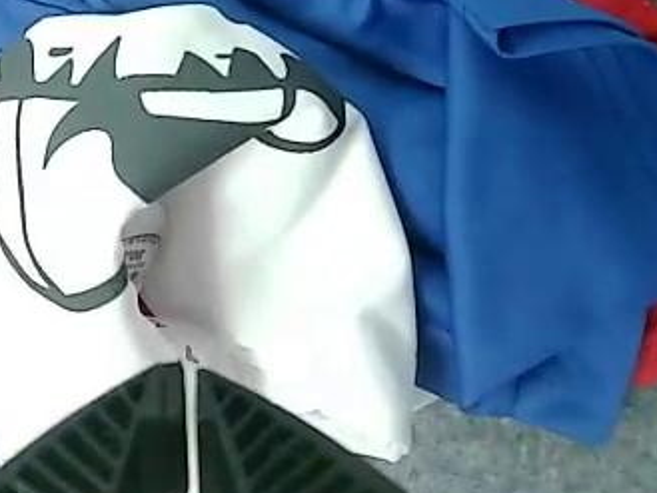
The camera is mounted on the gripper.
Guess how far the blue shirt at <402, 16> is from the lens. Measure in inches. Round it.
9 in
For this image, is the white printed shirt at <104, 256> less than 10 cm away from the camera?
no
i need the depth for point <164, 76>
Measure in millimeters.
196 mm
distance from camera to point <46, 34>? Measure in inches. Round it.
9 in
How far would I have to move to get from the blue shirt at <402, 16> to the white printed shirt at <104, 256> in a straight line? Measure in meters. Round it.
0.11 m
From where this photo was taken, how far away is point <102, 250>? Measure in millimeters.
187 mm
